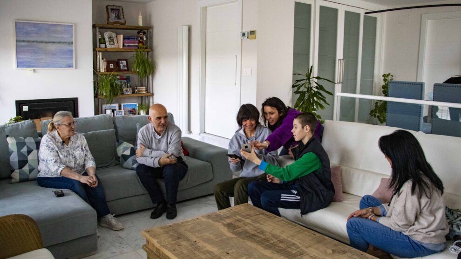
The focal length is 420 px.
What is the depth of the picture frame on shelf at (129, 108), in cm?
783.6
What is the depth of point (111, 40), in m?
7.432
